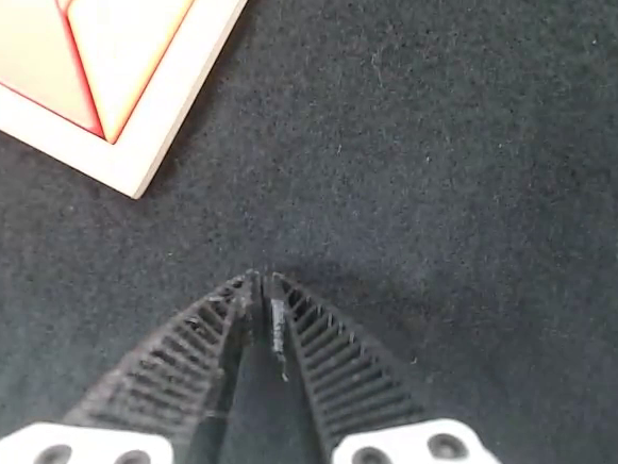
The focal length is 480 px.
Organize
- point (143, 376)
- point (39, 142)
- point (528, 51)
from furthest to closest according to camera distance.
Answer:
point (528, 51) > point (39, 142) > point (143, 376)

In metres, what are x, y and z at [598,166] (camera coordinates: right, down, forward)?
(0.088, -0.020, 0.150)

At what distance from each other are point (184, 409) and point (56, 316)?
6.5 cm

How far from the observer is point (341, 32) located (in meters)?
0.14

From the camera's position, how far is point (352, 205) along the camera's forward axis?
0.460 feet

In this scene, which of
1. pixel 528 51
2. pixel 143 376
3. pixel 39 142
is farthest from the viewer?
pixel 528 51

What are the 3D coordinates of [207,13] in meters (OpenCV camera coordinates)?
(-0.028, -0.061, 0.134)

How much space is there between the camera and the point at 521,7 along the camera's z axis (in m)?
0.15

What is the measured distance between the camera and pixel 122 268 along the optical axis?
0.13 meters

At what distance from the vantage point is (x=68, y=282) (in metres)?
0.13

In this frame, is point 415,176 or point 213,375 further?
point 415,176

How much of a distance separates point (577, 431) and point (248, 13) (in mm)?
156

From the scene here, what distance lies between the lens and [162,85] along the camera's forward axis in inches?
5.16

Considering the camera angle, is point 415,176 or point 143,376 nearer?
point 143,376

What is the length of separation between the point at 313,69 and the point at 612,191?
0.10 m

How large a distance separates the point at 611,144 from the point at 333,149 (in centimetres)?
8.6

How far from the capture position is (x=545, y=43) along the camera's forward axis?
0.491 feet

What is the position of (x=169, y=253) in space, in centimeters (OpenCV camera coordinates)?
(-3.9, 0.6, 13.3)

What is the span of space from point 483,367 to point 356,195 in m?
0.06

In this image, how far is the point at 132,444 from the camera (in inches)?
2.87

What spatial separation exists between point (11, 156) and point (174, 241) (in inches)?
1.94

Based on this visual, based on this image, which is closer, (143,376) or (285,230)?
(143,376)

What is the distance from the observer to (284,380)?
0.438 feet
